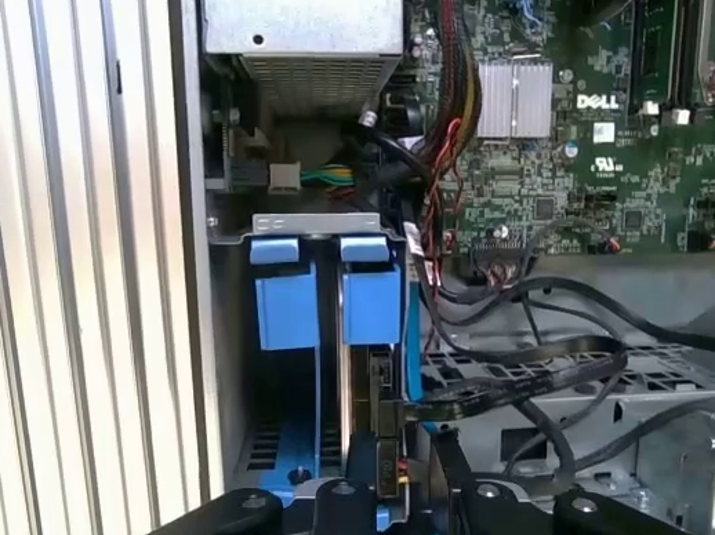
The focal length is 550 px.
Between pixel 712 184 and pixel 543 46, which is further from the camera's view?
pixel 712 184

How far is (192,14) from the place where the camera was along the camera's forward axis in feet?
0.54

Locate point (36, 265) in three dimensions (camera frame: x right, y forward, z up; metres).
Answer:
(-0.190, 0.321, 0.001)

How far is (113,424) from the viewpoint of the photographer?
33.7 cm

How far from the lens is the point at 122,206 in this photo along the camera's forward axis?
325 mm

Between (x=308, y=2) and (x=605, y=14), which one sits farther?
(x=605, y=14)

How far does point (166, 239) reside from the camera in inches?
12.99

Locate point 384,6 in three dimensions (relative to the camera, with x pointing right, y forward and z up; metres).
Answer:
(0.008, 0.174, 0.082)

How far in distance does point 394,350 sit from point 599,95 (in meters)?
0.23

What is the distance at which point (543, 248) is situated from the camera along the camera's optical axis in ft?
1.13

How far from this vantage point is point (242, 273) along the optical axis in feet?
0.70

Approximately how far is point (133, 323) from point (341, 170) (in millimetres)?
167

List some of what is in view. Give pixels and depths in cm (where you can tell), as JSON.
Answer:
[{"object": "disk", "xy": [371, 364], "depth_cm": 20.2}, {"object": "black wire connector", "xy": [391, 469]}]

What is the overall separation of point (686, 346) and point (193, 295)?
289 millimetres

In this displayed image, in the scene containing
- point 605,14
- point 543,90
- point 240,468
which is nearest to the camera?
point 240,468

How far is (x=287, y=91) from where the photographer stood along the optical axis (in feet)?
0.76

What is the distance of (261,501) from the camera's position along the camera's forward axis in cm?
10.1

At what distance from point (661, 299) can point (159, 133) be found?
1.125 ft
